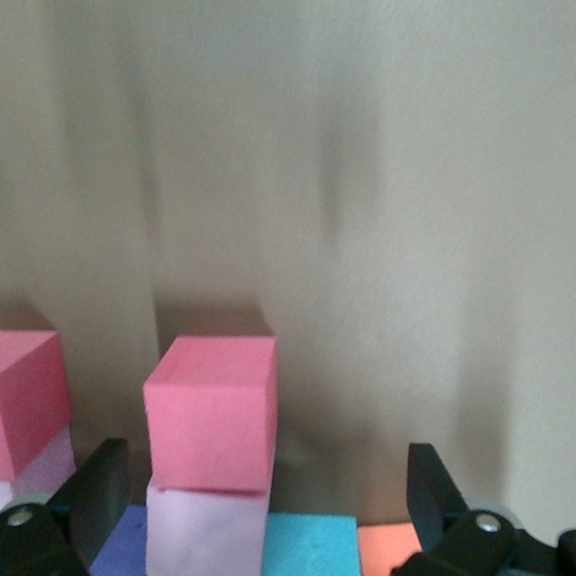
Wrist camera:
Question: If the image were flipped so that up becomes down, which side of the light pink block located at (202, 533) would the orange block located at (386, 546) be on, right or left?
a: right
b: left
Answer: a

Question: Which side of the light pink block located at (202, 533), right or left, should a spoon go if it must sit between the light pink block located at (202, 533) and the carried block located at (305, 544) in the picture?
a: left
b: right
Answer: b

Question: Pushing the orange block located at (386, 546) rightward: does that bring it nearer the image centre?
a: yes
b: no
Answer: b

